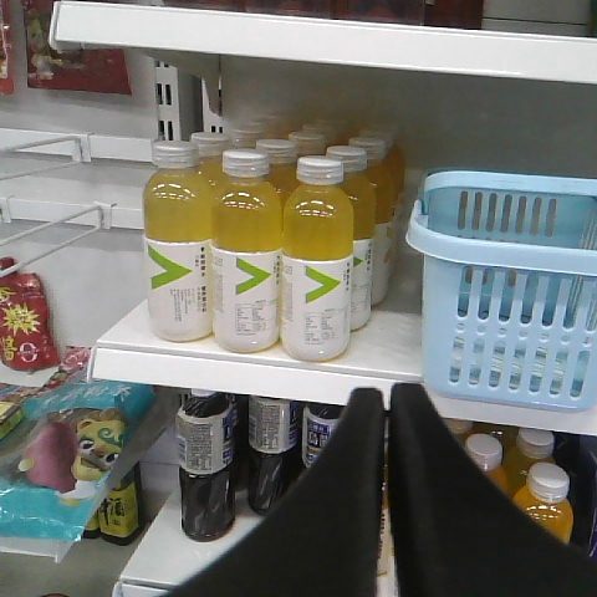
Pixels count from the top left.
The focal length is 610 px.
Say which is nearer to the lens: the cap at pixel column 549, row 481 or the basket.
The basket is in front.

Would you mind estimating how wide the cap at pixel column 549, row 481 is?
Best guess: 0.041 meters.

